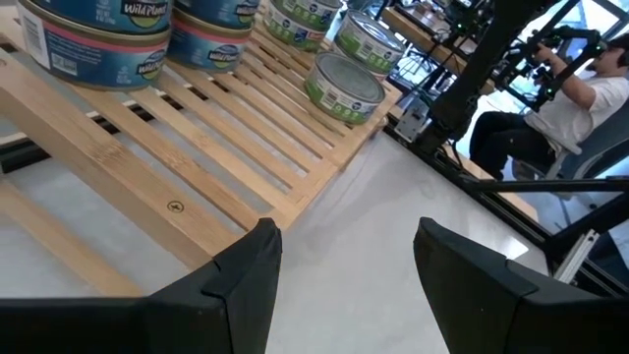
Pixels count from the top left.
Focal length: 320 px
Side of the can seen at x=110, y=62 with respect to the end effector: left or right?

left

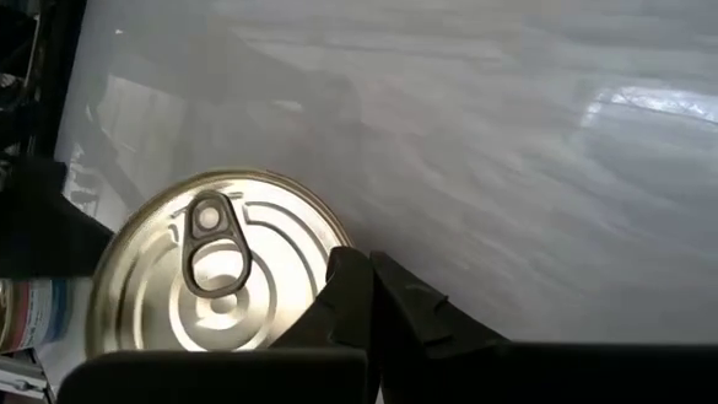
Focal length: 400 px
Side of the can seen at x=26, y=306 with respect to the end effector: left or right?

left

